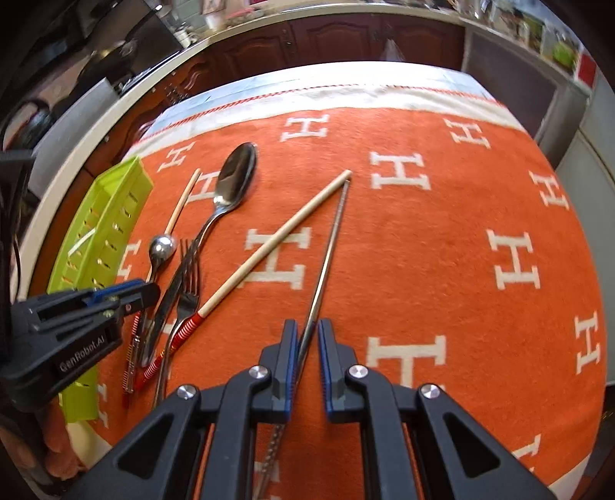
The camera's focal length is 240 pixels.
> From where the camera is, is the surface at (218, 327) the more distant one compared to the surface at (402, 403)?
Yes
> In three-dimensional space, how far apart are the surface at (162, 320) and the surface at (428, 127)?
29.7 cm
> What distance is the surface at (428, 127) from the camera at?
18.6 cm
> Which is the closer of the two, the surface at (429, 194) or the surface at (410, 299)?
The surface at (410, 299)
